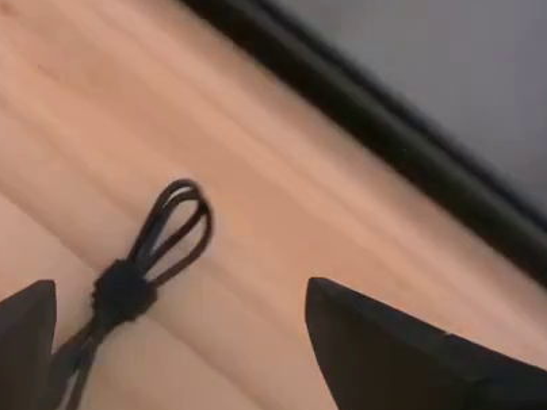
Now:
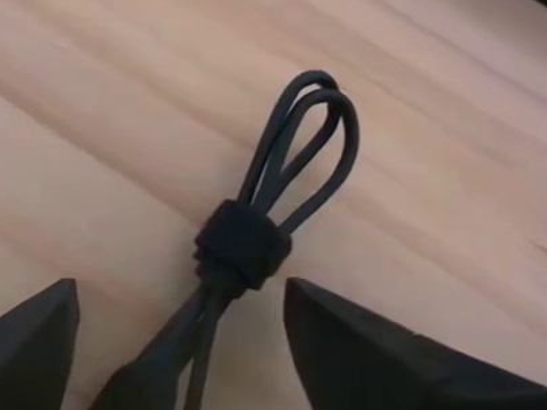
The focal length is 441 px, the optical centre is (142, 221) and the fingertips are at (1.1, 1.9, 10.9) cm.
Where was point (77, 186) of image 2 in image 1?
[16, 236]
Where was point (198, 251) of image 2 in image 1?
[95, 291]
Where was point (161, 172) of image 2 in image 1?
[75, 232]
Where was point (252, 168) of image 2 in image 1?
[138, 239]
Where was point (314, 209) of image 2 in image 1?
[179, 270]
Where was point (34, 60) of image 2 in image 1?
out of view
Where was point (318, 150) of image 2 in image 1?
[188, 232]
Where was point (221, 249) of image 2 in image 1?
[111, 294]
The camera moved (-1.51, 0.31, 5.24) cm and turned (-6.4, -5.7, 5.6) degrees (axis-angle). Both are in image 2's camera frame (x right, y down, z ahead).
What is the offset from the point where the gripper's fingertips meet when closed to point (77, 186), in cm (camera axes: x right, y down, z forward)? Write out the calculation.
In image 1: (16, 236)
Lens distortion: small, but the point shifts too little to triangulate reliably
Depth by eye ≈ 11.8 cm
Right of the camera = (x − centre x) × depth / focal length = (77 − 142) × 11.8 / 441 = -1.7 cm
Down from the camera = (y − centre y) × depth / focal length = (186 − 221) × 11.8 / 441 = -0.9 cm
Offset = (right, down, depth) − fingertips = (-1.7, -0.9, 11.8) − (1.1, 1.9, 10.9) = (-2.8, -2.8, 0.9) cm
Between the fingers? no
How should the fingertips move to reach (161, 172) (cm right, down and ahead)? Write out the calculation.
In image 1: (75, 232)
Lens distortion: small
Corrected for the turn = (75, 232) rotated by (6.4, 5.7, -5.6) degrees = (118, 187)
Parallax in x = 118 − 161 = -43 px
Pixels from centre = 118 − 142 = -24 px
Depth = (focal length × move right − pixels from centre × move ahead) / parallax = (441 × (-1.51) − (-24) × 5.24) / (-43) = (-665.91 − (-125.76)) / (-43) = -540.15 / (-43) = 12.6 cm
Right of the camera = (x − centre x) × depth / focal length = (161 − 142) × 12.6 / 441 = 0.5 cm
Down from the camera = (y − centre y) × depth / focal length = (172 − 221) × 12.6 / 441 = -1.4 cm
Offset = (right, down, depth) − fingertips = (0.5, -1.4, 12.6) − (1.1, 1.9, 10.9) = (-0.6, -3.3, 1.7) cm
Between the fingers? no
